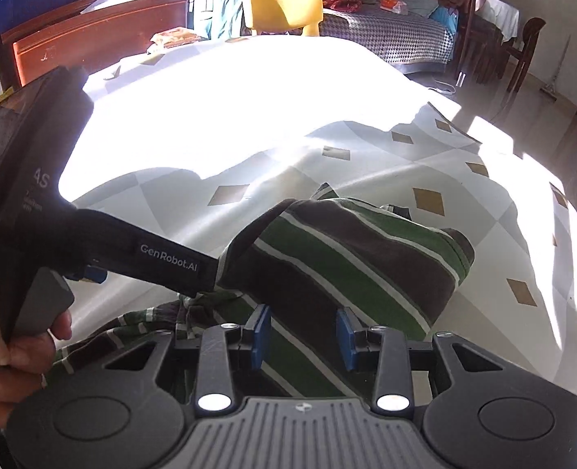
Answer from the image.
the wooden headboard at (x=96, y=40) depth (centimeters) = 47.3
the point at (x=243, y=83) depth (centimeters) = 49.4
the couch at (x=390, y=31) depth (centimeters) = 107.2
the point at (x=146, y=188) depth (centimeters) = 36.9
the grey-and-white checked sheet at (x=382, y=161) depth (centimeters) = 44.6
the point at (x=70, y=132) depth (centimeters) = 10.6
